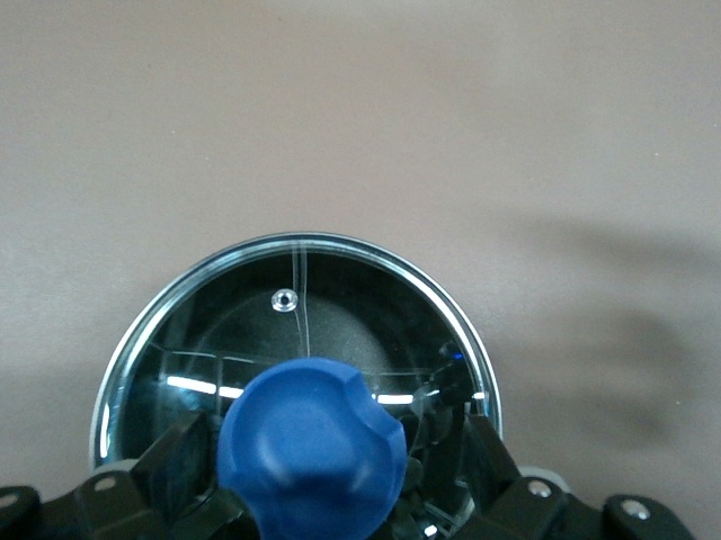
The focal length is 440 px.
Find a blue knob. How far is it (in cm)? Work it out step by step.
Location: (311, 452)
Edge pixels: (217, 448), (404, 448)
Apparent span = 404 - 217 = 187 px
Physical span ≈ 6.1 cm
Depth = focal length * physical span / apparent span = 440 * 6.1 / 187 = 14.4 cm
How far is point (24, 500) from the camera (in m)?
0.096
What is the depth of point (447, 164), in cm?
31.5
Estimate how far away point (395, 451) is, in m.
0.144
